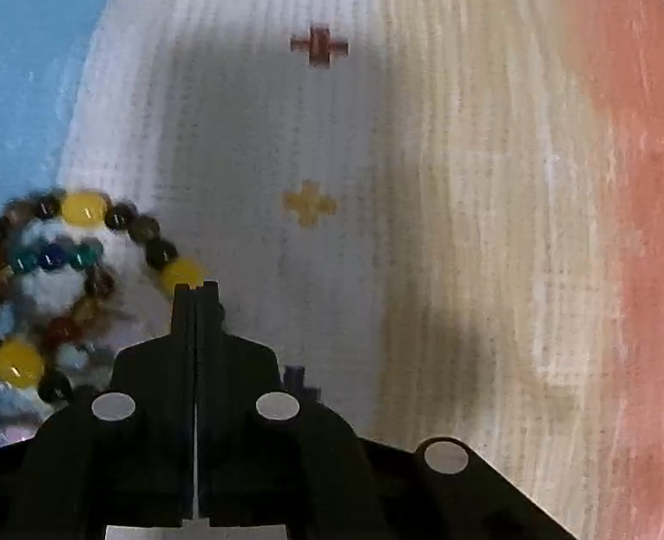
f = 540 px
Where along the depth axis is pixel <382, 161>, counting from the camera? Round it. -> In camera coordinates, pixel <382, 161> has a depth of 17 centimetres.
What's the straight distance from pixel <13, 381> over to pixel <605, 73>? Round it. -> From pixel <13, 381> to pixel <605, 73> it is 23 centimetres.
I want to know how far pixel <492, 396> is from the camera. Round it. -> Looking through the camera, pixel <492, 396> is about 15 centimetres away.
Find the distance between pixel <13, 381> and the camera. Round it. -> In this image, the depth of pixel <13, 381> is roughly 13 centimetres.
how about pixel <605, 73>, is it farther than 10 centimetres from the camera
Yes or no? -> Yes.
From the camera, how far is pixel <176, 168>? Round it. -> Pixel <176, 168> is at a depth of 16 centimetres.
